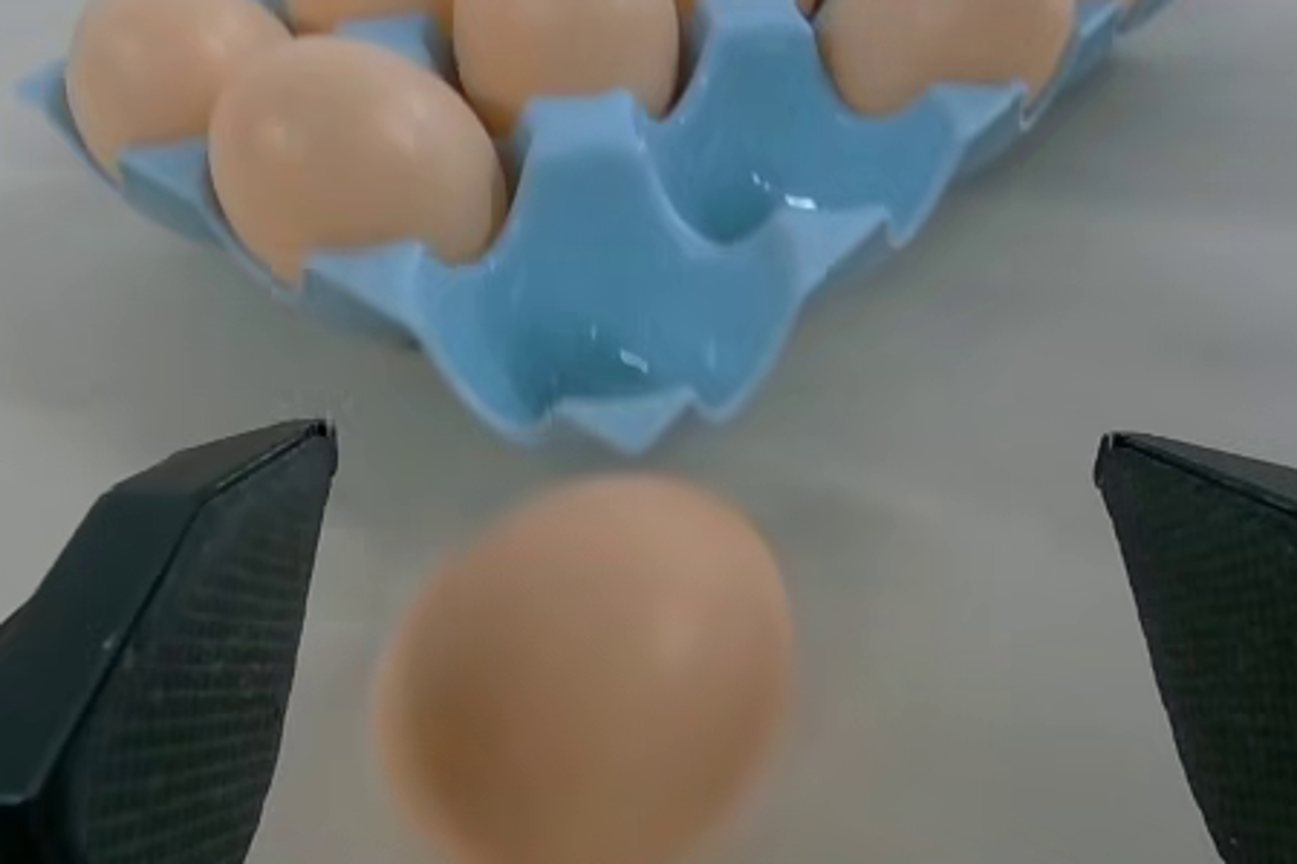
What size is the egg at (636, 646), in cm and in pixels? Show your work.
Real size ≈ 4.3 cm
Endpoints: (430, 831), (762, 535)
Size in pixels = √((762 - 430)² + (831 - 535)²) = 445 px
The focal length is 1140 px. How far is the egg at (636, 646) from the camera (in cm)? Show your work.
Depth = focal length · real size / size in pixels = 1140 · 4.3 / 445 = 11.0 cm
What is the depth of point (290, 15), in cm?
21.2
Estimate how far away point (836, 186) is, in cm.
19.2
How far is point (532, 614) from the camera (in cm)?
10.5
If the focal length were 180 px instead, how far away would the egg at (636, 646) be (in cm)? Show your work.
Depth = focal length · real size / size in pixels = 180 · 4.3 / 445 = 1.7 cm
